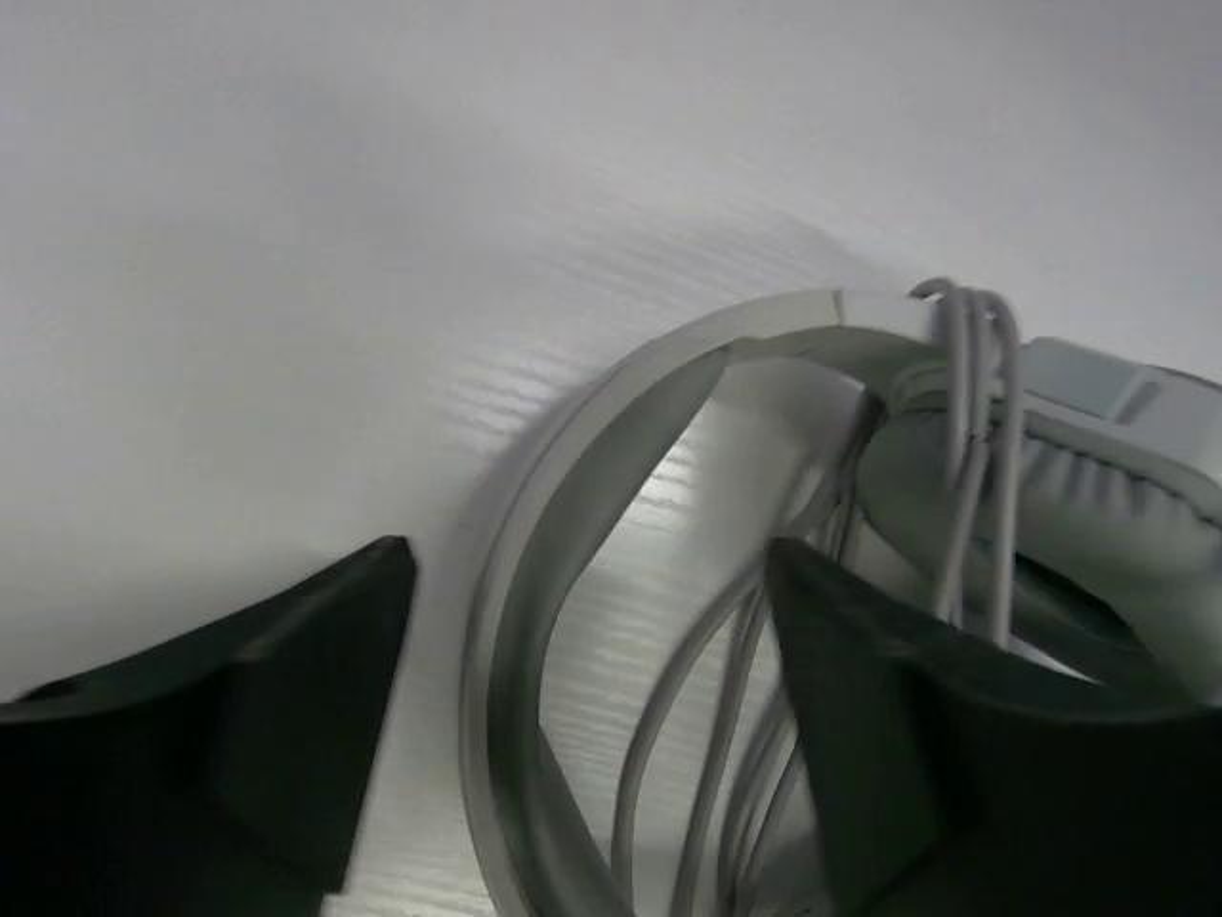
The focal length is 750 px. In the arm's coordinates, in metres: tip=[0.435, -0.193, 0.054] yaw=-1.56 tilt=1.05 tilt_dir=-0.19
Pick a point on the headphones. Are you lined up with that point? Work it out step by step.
Headphones: at (1083, 535)
Going straight down, the gripper lands at: (540, 554)
Error right in the picture ≈ 0.089 m
Error up in the picture ≈ 0.002 m
Picture right, in the arm's axes = (cos(yaw), sin(yaw)) = (cos(-1.56), sin(-1.56)) = (0.011, -1.000)
Picture up, in the arm's axes = (-sin(yaw), cos(yaw)) = (1.000, 0.011)
Move = error right · picture right + error up · picture up = 0.089 · (0.011, -1.000) + 0.002 · (1.000, 0.011) = (0.003, -0.089) m
Goal = tip + move = (0.435, -0.193) + (0.003, -0.089) = (0.438, -0.282) m
Distance to move = √(0.003² + (-0.089)²) = 0.089 m
Lined up (within 0.02 m)? 0.089 ≥ 0.02, so no
